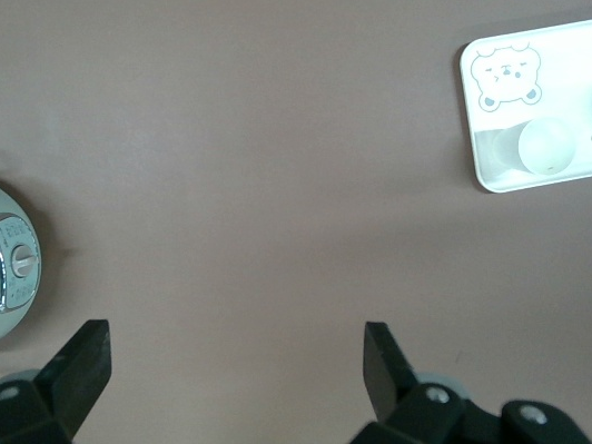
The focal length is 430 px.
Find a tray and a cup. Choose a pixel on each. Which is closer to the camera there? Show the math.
Tray: pixel (529, 66), depth ≈ 61.6 cm
Cup: pixel (546, 146), depth ≈ 54.3 cm
Comparison: 54.3 < 61.6
Closer to the camera: cup
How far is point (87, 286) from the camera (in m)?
0.625
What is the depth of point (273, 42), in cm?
61.3
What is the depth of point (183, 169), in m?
0.619
